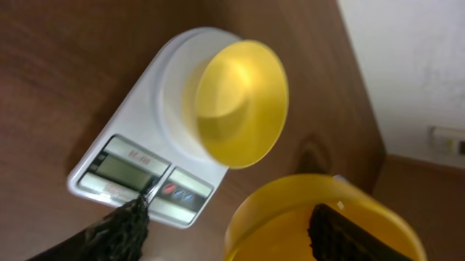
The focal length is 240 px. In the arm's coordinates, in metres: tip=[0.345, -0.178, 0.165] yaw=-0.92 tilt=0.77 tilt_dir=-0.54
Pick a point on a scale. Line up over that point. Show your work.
Scale: at (146, 159)
Spot straight below the gripper: (113, 142)
Error right in the picture ≈ 0.029 m
Error up in the picture ≈ -0.022 m
Picture right, in the arm's axes = (cos(yaw), sin(yaw)) = (cos(-0.92), sin(-0.92)) = (0.606, -0.796)
Picture up, in the arm's axes = (-sin(yaw), cos(yaw)) = (0.796, 0.606)
Move = error right × picture right + error up × picture up = 0.029 × (0.606, -0.796) + (-0.022) × (0.796, 0.606) = (0.000, -0.036) m
Target = tip + move = (0.345, -0.178) + (0.000, -0.036) = (0.345, -0.214) m
Length of the move = √(0.000² + (-0.036)²) = 0.036 m
Lined up to begin with (within 0.02 m)? 0.036 ≥ 0.02, so no
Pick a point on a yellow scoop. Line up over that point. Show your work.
Yellow scoop: at (241, 101)
Spot straight below the gripper: (113, 142)
Error right in the picture ≈ 0.133 m
Error up in the picture ≈ 0.032 m
Picture right, in the arm's axes = (cos(yaw), sin(yaw)) = (cos(-0.92), sin(-0.92)) = (0.606, -0.796)
Picture up, in the arm's axes = (-sin(yaw), cos(yaw)) = (0.796, 0.606)
Move = error right × picture right + error up × picture up = 0.133 × (0.606, -0.796) + 0.032 × (0.796, 0.606) = (0.106, -0.086) m
Target = tip + move = (0.345, -0.178) + (0.106, -0.086) = (0.451, -0.264) m
Length of the move = √(0.106² + (-0.086)²) = 0.136 m
Lined up to begin with (within 0.02 m)? 0.136 ≥ 0.02, so no
